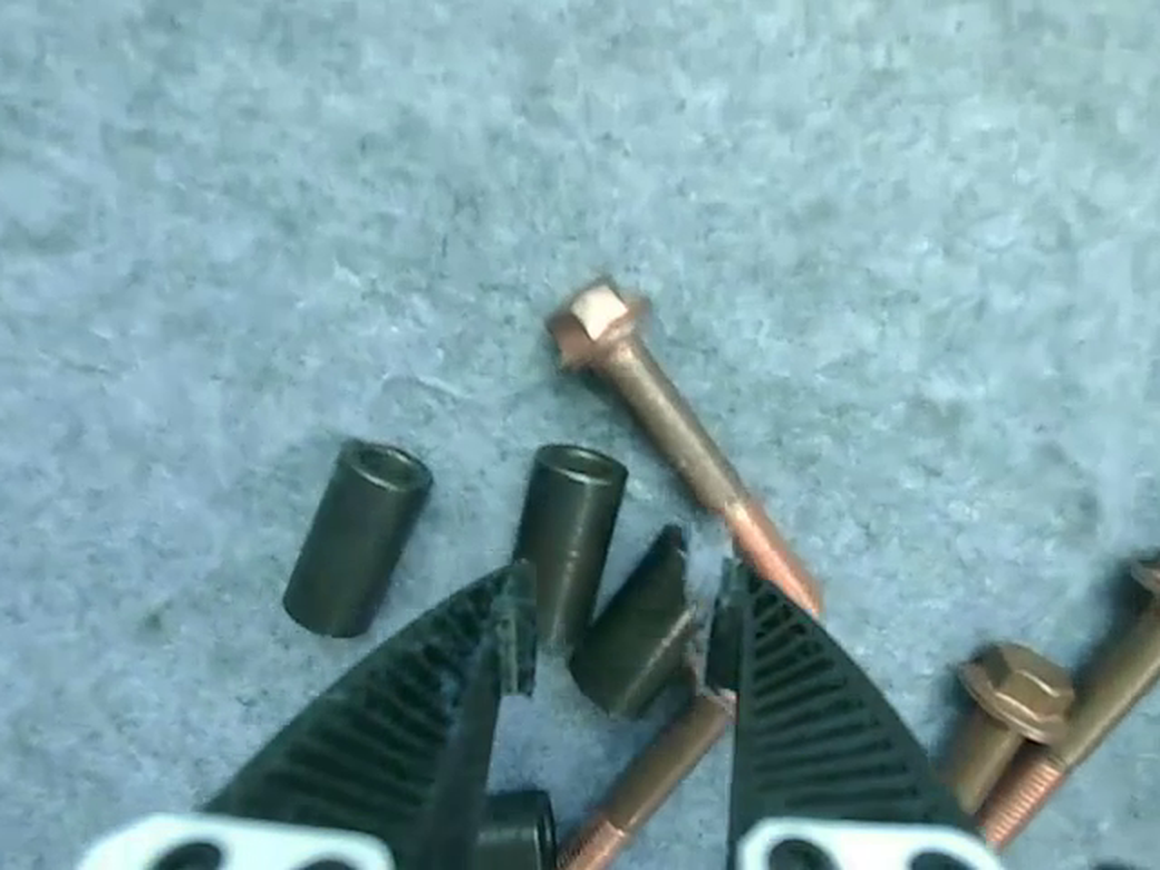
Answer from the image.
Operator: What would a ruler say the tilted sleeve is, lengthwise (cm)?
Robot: Maybe 3.0 cm.
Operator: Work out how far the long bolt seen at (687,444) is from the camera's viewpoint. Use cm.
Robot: 14.7 cm or so.
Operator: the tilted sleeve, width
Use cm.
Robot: Approximately 1.7 cm.
